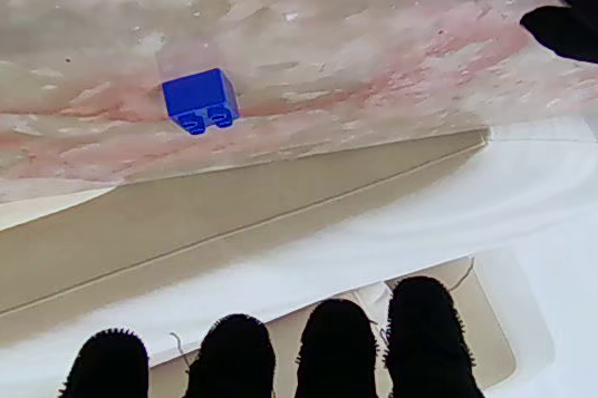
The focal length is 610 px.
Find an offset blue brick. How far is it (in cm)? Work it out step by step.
Pixel: (199, 94)
Edge pixels: (167, 111), (234, 95)
Apparent span = sqrt((234 - 167)^2 + (111 - 95)^2) = 69 px
Physical span ≈ 3.5 cm
Depth = focal length * physical span / apparent span = 610 * 3.5 / 69 = 30.9 cm
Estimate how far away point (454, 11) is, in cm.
31.1
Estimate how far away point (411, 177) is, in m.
0.564
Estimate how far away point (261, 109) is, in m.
0.390
